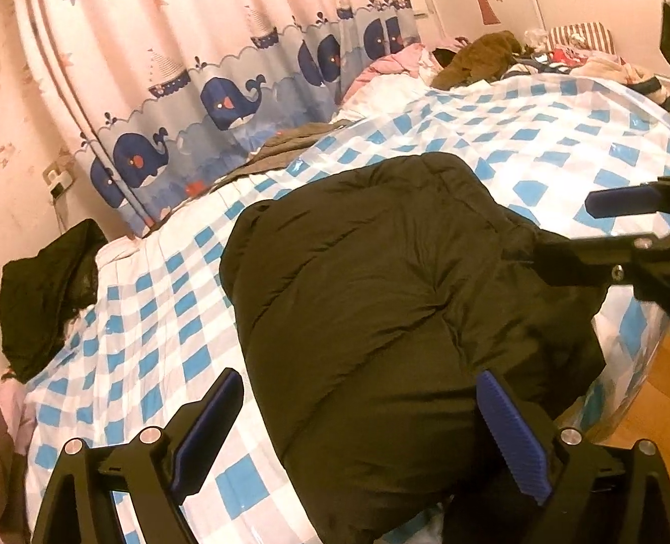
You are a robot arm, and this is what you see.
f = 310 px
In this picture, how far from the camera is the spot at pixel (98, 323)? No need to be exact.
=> 656 millimetres.
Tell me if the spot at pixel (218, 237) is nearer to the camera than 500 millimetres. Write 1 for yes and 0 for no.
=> 0
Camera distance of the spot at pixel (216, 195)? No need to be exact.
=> 927 millimetres.
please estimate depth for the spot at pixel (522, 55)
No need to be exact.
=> 903 millimetres.
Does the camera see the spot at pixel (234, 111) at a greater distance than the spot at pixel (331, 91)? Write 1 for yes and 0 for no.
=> 0
